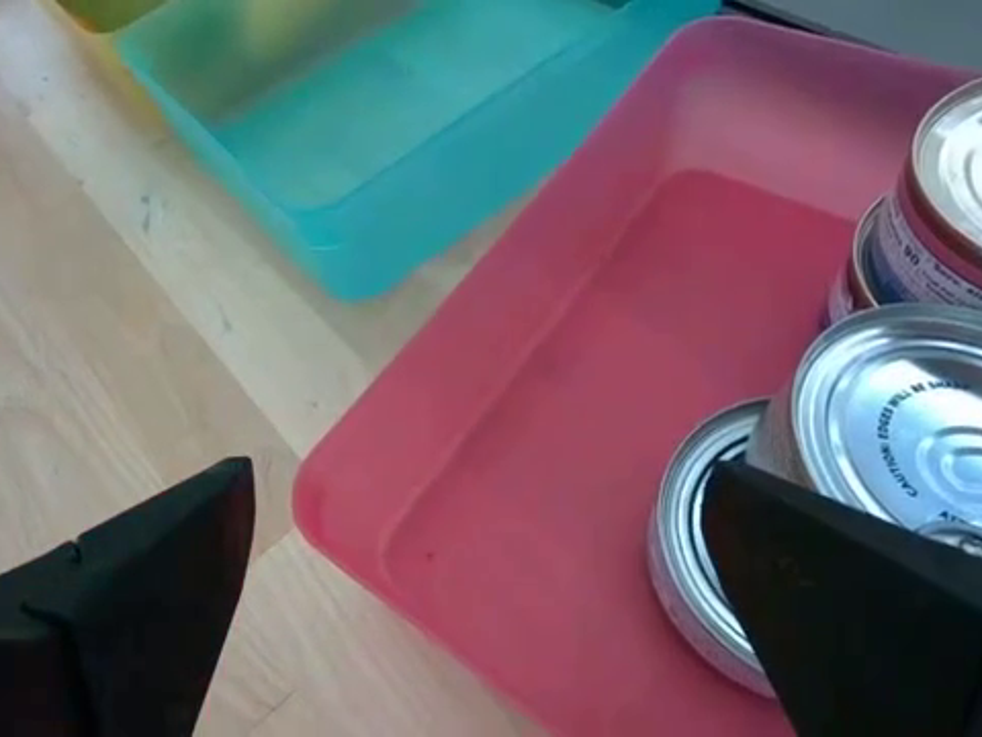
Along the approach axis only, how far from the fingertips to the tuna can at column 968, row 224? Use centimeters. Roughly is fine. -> Estimated 8 cm.
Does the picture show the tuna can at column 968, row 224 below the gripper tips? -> No.
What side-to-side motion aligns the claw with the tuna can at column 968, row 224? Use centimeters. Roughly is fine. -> Probably 14 cm to the right.
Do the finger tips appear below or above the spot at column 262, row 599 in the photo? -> In the photo, the finger tips are above the spot at column 262, row 599.
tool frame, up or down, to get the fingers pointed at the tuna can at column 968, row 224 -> The gripper should go up.
